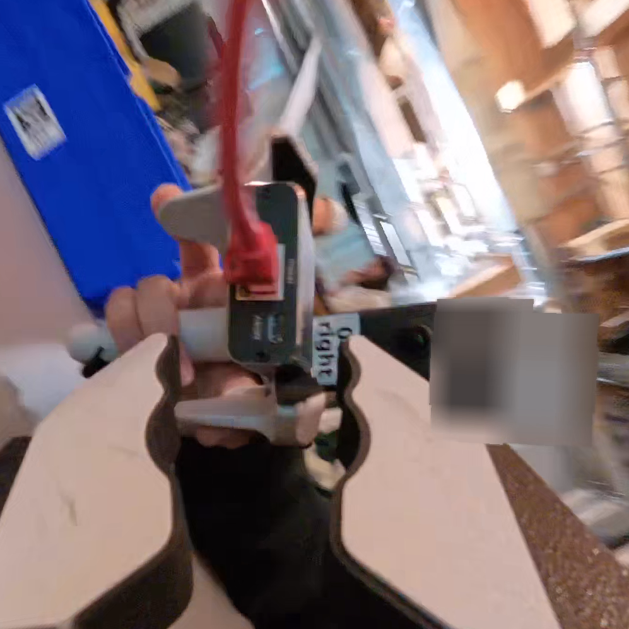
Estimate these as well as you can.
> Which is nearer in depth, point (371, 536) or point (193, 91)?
Point (371, 536).
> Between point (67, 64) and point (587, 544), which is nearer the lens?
Point (587, 544).
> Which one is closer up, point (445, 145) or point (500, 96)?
Point (500, 96).
